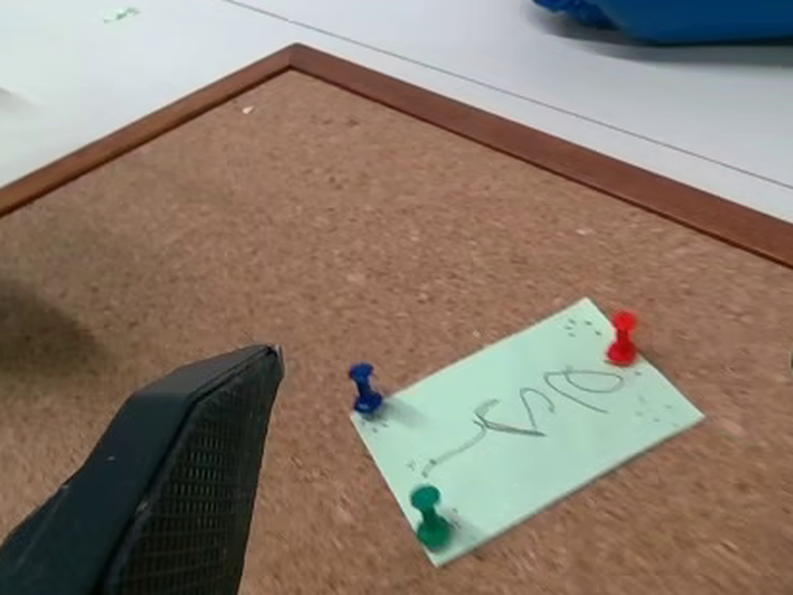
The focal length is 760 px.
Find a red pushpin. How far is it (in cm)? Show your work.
Pixel: (622, 337)
Edges: (622, 310), (622, 366)
Span in pixels = 366 - 310 = 56 px
Actual span ≈ 1.6 cm
Distance from the camera = focal length × actual span / span in pixels = 760 × 1.6 / 56 = 21.7 cm
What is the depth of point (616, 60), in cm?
35.8
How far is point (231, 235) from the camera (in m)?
0.268
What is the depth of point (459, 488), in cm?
18.3
